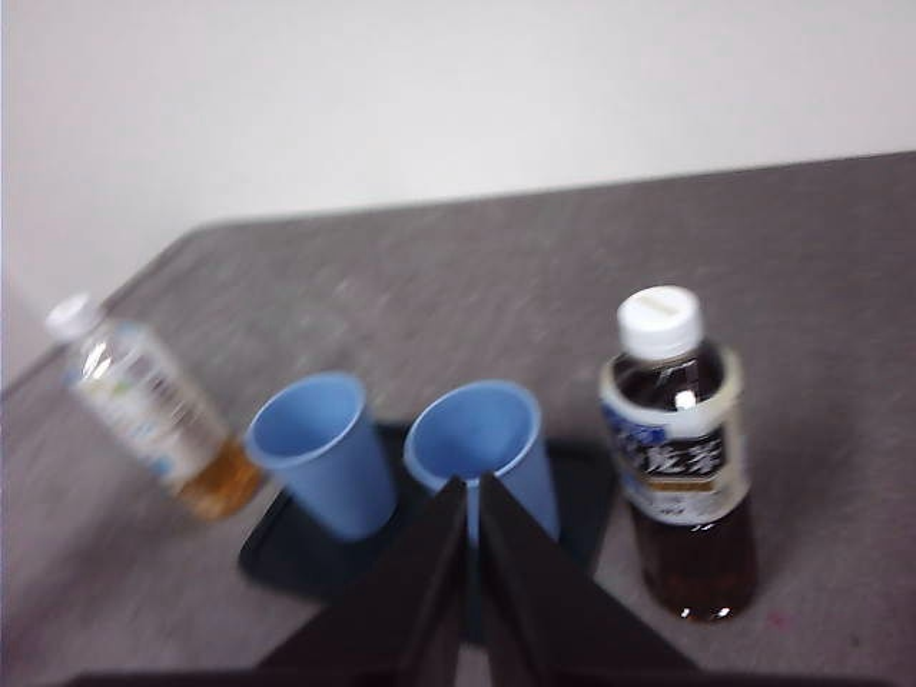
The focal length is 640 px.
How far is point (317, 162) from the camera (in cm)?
90.6
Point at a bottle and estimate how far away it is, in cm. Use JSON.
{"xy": [673, 385], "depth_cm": 27.8}
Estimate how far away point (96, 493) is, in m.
0.614
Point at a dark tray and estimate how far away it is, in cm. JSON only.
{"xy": [288, 554], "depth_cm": 48.7}
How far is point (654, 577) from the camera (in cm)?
36.8
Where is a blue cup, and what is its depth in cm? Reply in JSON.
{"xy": [312, 437], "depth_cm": 48.0}
